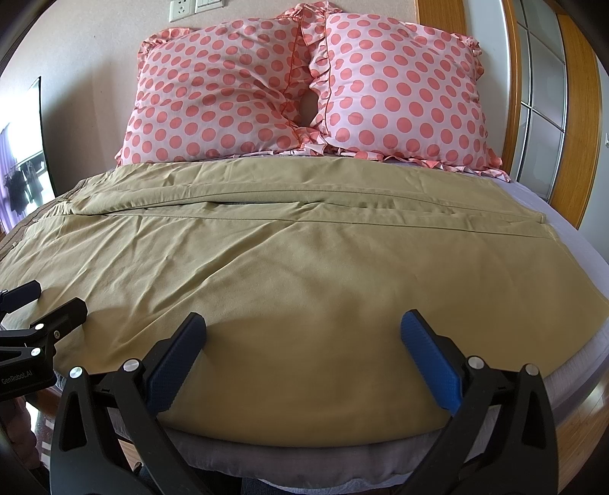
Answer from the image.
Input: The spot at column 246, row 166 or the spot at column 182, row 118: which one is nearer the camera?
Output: the spot at column 246, row 166
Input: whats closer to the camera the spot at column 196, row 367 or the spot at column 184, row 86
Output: the spot at column 196, row 367
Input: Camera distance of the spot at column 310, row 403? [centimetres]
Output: 8.1 centimetres
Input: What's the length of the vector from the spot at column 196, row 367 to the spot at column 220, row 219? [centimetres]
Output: 14.4 centimetres
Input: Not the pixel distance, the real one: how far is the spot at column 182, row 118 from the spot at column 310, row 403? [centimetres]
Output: 50.8 centimetres
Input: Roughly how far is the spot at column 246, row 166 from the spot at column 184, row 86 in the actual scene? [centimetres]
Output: 31.2 centimetres
